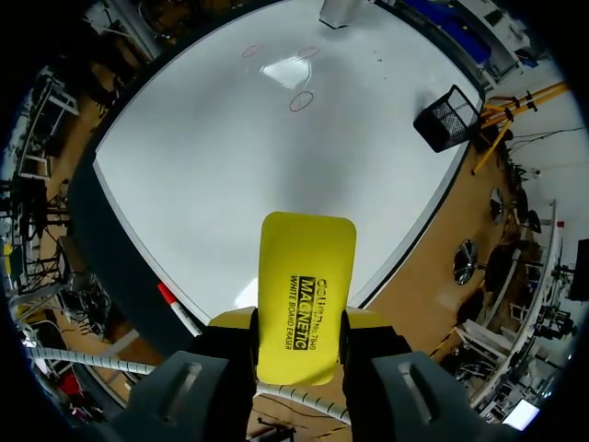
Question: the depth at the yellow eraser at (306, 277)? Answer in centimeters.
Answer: 11 cm

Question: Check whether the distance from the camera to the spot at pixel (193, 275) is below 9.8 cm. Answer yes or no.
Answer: no

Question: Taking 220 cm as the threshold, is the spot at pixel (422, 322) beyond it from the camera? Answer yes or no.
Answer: no

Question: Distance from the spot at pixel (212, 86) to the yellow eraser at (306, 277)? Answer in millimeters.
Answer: 333 mm

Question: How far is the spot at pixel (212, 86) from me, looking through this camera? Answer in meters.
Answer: 0.24 m

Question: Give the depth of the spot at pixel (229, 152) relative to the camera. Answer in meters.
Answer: 0.25 m

